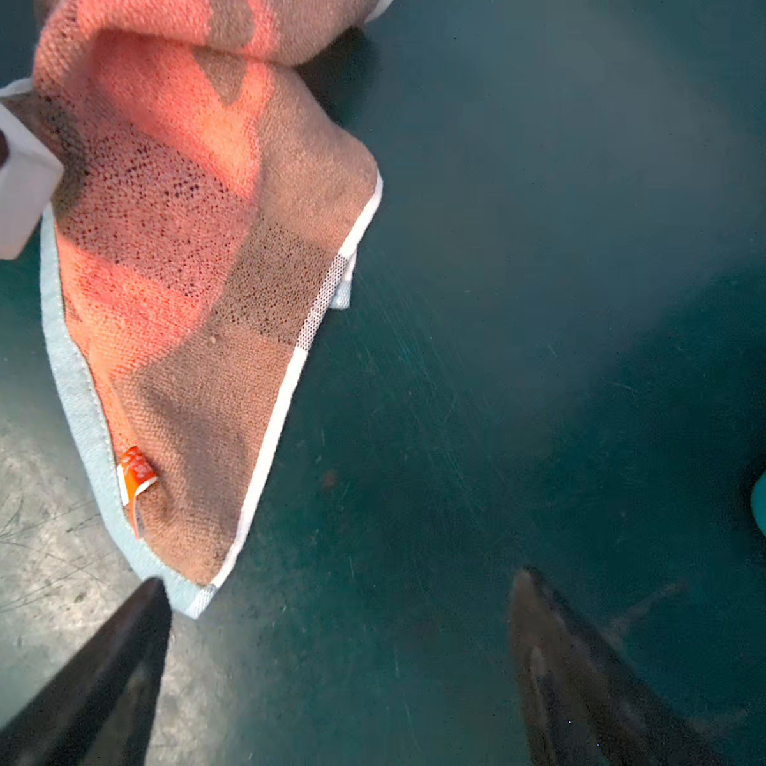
Query: Identify the direction, left or right, in which the towel seen at x=208, y=216 must move to be horizontally centred in the picture.
Result: Right
Query: Would the fingertips undershoot the towel seen at x=208, y=216 if the gripper advanced 20 cm? True or false?
Result: False
